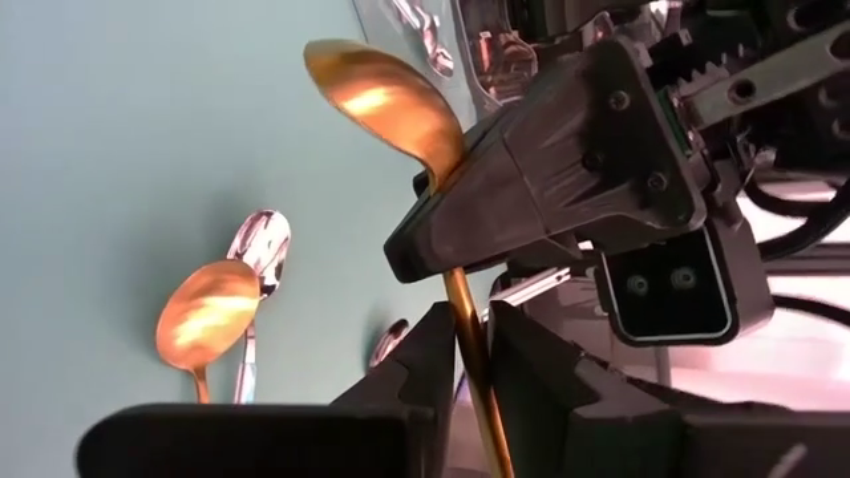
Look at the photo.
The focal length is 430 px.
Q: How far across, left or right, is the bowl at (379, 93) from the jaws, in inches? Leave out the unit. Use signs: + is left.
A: +0.8
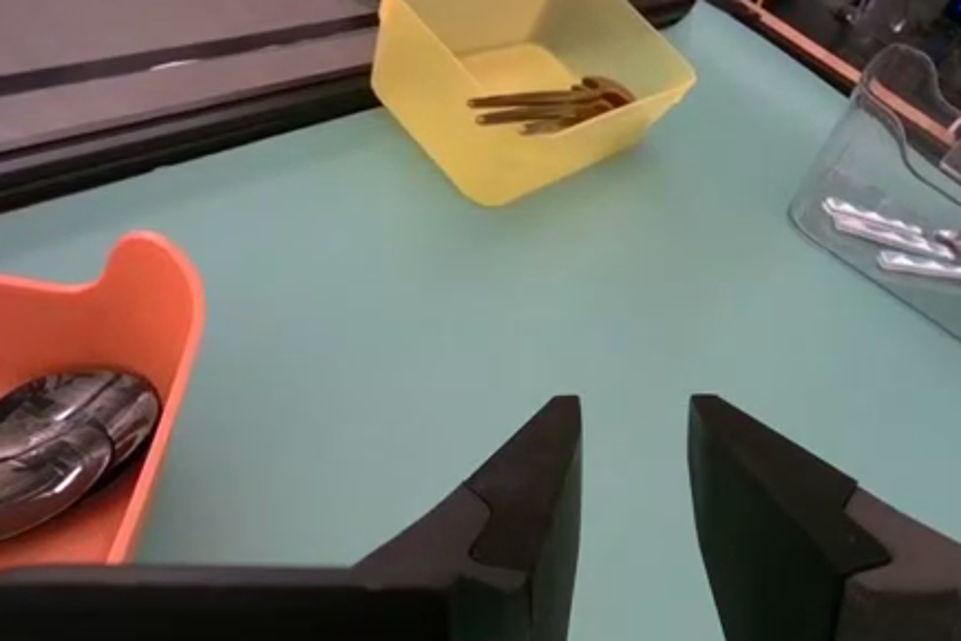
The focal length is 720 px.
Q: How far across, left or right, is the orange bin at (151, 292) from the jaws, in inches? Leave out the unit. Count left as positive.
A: +5.4
